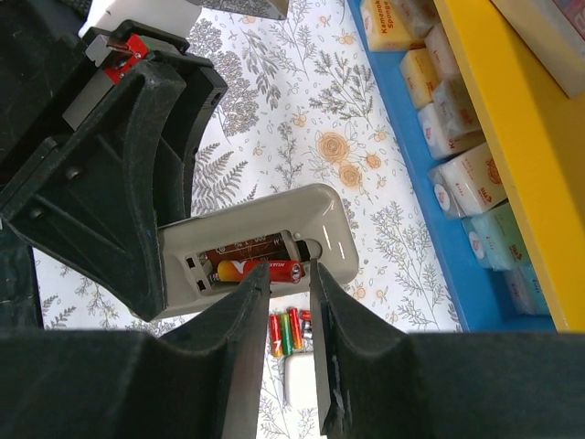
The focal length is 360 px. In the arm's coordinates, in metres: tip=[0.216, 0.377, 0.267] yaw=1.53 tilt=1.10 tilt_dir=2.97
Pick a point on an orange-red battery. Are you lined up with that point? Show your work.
Orange-red battery: at (287, 272)
Going straight down, the gripper lands at: (285, 271)
Gap right in the picture ~ 0.001 m
Gap up in the picture ~ 0.000 m
Picture right, in the arm's axes = (cos(yaw), sin(yaw)) = (cos(1.53), sin(1.53)) = (0.041, 0.999)
Picture up, in the arm's axes = (-sin(yaw), cos(yaw)) = (-0.999, 0.041)
Move = gap right * picture right + gap up * picture up = 0.001 * (0.041, 0.999) + 0.000 * (-0.999, 0.041) = (0.000, 0.001) m
New position = tip + move = (0.216, 0.377) + (0.000, 0.001) = (0.216, 0.378) m
Distance to move = sqrt(0.000**2 + 0.001**2) = 0.001 m
Lined up (within 0.02 m)? 0.001 < 0.02, so yes
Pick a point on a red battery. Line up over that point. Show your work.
Red battery: at (275, 320)
Going straight down, the gripper lands at: (285, 271)
Gap right in the picture ~ 0.044 m, ignoring height (the point only appears left of the landing spot because of the viewpoint)
Gap up in the picture ~ -0.032 m
Picture right, in the arm's axes = (cos(yaw), sin(yaw)) = (cos(1.53), sin(1.53)) = (0.041, 0.999)
Picture up, in the arm's axes = (-sin(yaw), cos(yaw)) = (-0.999, 0.041)
Move = gap right * picture right + gap up * picture up = 0.044 * (0.041, 0.999) + (-0.032) * (-0.999, 0.041) = (0.034, 0.043) m
New position = tip + move = (0.216, 0.377) + (0.034, 0.043) = (0.250, 0.420) m
Distance to move = sqrt(0.034**2 + 0.043**2) = 0.055 m
Lined up already (within 0.02 m)? 0.055 >= 0.02, so no
